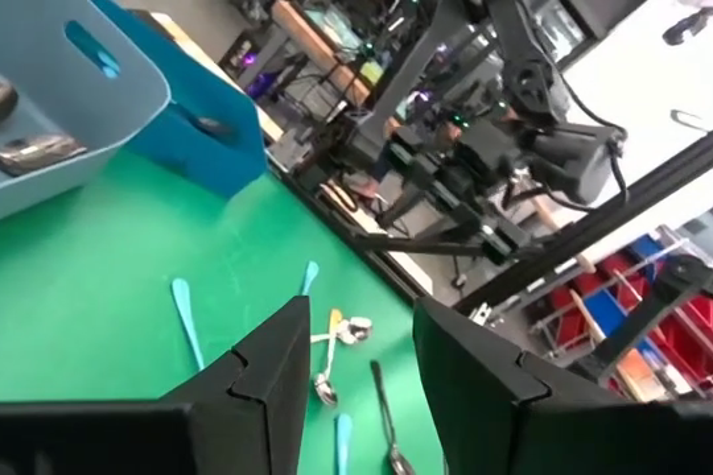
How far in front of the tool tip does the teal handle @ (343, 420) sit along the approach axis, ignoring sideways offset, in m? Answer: 0.262
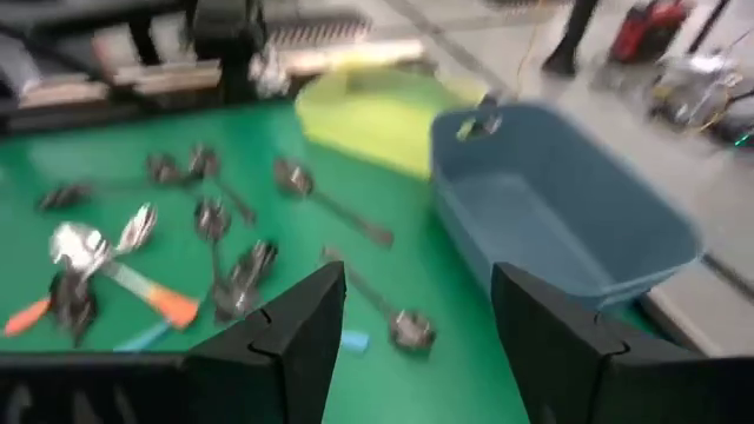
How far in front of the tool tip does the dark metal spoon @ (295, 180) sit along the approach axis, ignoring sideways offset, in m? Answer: 0.409
